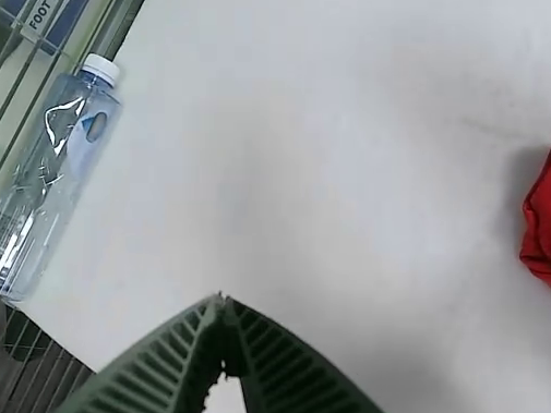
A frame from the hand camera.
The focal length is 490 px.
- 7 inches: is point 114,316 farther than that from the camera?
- Yes
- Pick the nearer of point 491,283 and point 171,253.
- Point 491,283
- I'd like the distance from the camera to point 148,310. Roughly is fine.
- Roughly 15 inches
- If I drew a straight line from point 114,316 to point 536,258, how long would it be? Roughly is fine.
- Roughly 12 inches
